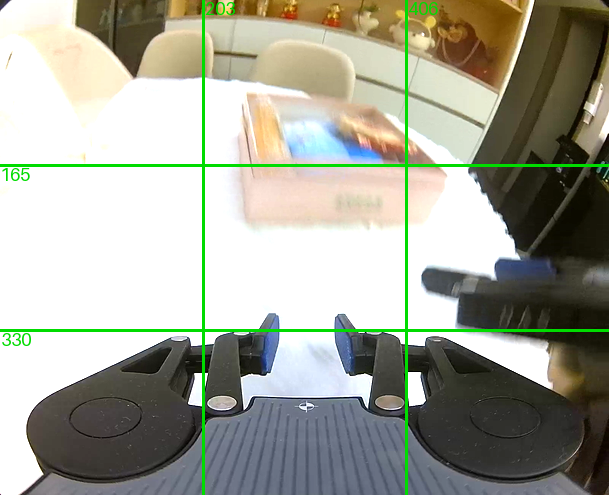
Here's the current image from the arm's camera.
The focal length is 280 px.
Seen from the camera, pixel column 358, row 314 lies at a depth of 20.5cm.
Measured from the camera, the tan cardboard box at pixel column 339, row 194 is 24.6cm away.
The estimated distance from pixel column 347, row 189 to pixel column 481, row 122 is 131.0cm.
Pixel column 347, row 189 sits 24.3cm from the camera.
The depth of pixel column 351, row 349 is 10.0cm.
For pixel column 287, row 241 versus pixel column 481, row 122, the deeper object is pixel column 481, row 122.
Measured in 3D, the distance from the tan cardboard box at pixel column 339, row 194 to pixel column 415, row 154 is 13.5cm.
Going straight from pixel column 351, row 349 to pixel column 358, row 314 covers 10.7cm.
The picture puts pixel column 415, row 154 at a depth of 30.7cm.
